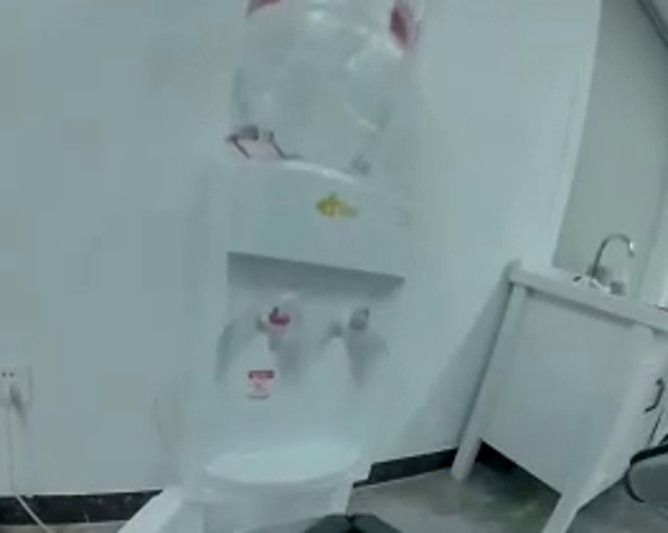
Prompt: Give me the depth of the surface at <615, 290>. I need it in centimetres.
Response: 145.6 cm, roughly.

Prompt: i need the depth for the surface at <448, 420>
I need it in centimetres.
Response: Looks like 121.6 cm.

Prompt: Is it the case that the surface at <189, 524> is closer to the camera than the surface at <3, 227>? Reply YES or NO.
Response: YES

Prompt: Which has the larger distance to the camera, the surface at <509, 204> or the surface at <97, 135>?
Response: I'd go with the surface at <509, 204>.

